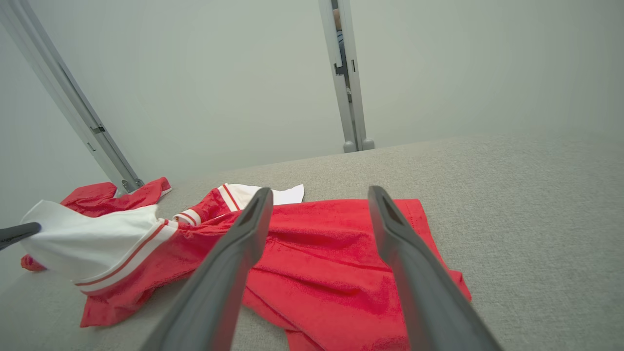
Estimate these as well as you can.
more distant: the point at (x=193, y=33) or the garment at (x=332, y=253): the point at (x=193, y=33)
